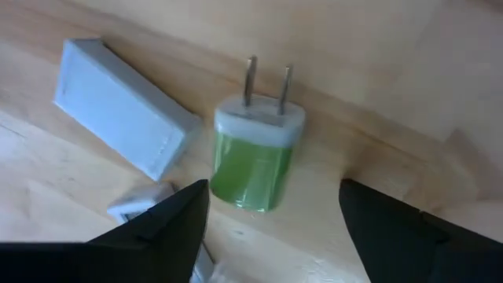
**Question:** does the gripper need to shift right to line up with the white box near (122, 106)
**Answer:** nope

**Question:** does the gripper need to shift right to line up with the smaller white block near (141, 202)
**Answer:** nope

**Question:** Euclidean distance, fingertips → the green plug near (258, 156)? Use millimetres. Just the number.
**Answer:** 31

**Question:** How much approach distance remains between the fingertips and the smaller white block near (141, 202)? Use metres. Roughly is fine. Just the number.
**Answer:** 0.01

